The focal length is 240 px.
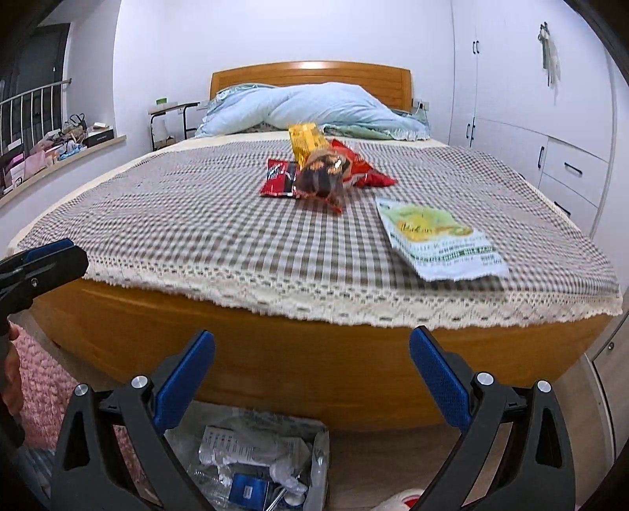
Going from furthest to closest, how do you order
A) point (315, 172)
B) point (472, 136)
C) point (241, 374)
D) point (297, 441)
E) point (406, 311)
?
1. point (472, 136)
2. point (297, 441)
3. point (315, 172)
4. point (241, 374)
5. point (406, 311)

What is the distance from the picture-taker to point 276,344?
0.674 ft

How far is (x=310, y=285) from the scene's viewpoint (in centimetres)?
19.7

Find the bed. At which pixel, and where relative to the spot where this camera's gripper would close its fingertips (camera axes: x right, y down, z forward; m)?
[197, 220], offset (-0.145, -0.086, 0.146)

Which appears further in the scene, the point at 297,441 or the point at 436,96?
the point at 436,96

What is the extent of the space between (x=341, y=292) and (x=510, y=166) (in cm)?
155.2

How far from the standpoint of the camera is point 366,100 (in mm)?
1150

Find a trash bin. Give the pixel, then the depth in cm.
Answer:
(315, 444), 28.9 cm

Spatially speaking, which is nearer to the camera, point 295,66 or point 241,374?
point 241,374

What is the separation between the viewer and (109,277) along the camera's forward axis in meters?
0.21

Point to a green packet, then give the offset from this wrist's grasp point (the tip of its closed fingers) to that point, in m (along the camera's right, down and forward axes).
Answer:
(436,236), offset (0.137, -0.063, 0.115)

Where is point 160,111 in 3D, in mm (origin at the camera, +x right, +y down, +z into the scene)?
(-1343, -1319, 1528)

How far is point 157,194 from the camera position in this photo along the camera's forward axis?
14.64 inches

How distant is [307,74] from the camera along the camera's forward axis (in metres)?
1.59

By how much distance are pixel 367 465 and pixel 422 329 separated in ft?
1.55

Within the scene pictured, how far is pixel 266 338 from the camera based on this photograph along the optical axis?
0.20 meters

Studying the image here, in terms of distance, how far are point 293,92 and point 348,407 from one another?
156.7cm

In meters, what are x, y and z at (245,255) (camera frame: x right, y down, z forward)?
(-0.062, -0.005, 0.220)

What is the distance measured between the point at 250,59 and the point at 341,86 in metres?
1.13

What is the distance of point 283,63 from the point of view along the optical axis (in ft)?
5.08
